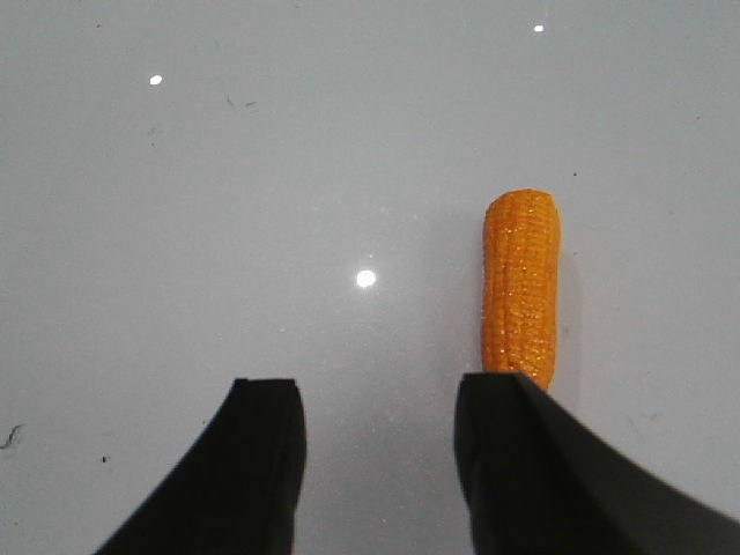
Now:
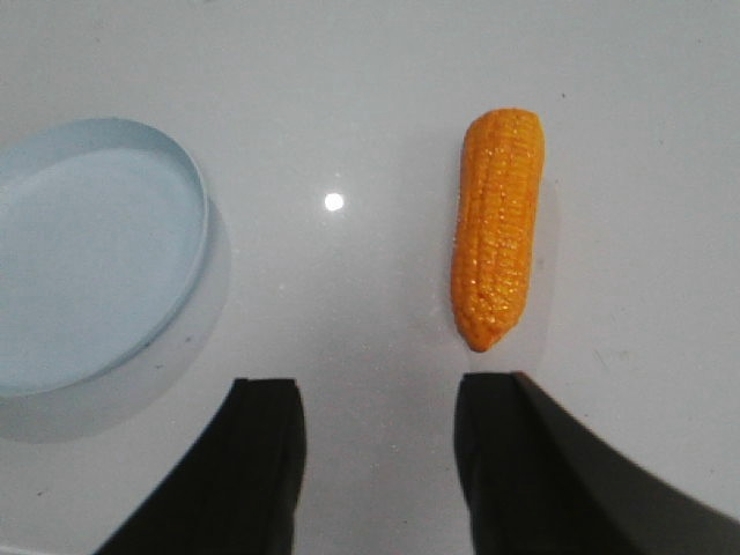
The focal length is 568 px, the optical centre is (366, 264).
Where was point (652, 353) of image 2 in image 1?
[681, 414]
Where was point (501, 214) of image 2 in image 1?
[523, 286]
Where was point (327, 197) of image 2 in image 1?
[360, 274]
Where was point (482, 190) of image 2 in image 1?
[504, 265]
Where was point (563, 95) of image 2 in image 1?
[575, 174]
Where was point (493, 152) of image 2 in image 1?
[511, 230]
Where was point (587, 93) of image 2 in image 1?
[597, 171]
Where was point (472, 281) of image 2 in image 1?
[501, 350]
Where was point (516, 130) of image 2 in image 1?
[531, 209]
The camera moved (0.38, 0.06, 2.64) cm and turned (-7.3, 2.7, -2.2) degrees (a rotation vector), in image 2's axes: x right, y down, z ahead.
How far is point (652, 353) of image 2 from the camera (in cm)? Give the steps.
In image 1: (681, 414)
Lens distortion: small
With the camera's turn undone = (681, 414) rotated by (7.3, -2.7, 2.2) degrees = (635, 347)
Disparity in x = 635 - 652 = -17 px
Pixels from centre = 635 - 366 = 269 px
Depth = (focal length * move right - pixels from centre * move ahead) / disparity = (568 * 0.38 - 269 * 2.64) / (-17) = (215.84 - 710.16) / (-17) = -494.32 / (-17) = 29.1 cm
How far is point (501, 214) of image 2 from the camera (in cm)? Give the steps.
In image 1: (523, 286)
Lens distortion: small
With the camera's turn undone = (523, 286) rotated by (7.3, -2.7, 2.2) degrees = (495, 219)
Disparity in x = 495 - 501 = -6 px, too small to triangulate
Depth by eye ≈ 28.1 cm
